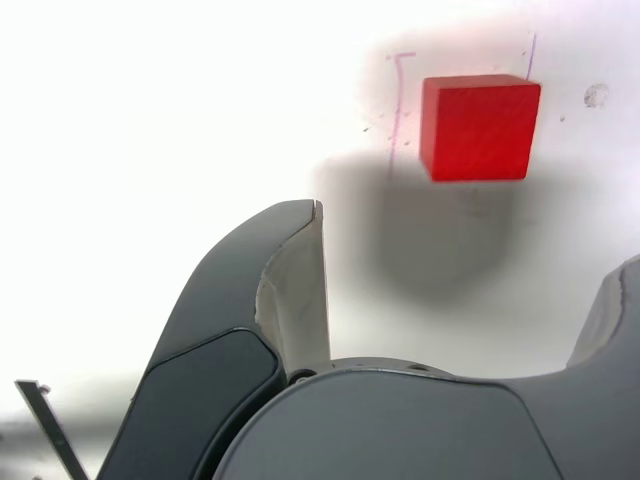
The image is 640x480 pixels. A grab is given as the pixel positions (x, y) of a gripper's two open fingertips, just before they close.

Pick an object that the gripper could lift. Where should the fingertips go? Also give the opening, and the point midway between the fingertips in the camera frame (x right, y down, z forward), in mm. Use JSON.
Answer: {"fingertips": [[454, 188], [471, 46]], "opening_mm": 67, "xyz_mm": [70, -56, 187]}

